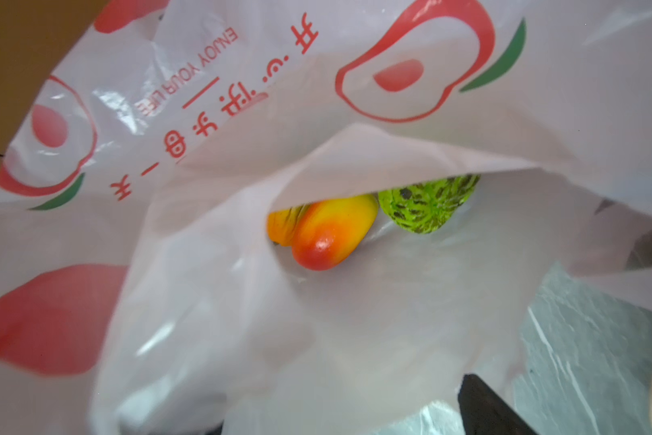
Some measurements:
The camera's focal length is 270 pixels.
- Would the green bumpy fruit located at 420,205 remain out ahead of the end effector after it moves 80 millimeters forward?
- yes
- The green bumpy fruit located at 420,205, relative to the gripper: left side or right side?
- Confirmed: right.
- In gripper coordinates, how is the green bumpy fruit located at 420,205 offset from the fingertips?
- You'd move 44 millimeters to the right, 29 millimeters up and 94 millimeters forward.
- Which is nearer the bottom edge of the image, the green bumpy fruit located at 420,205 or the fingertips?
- The fingertips are nearer the bottom of the image than the green bumpy fruit located at 420,205.
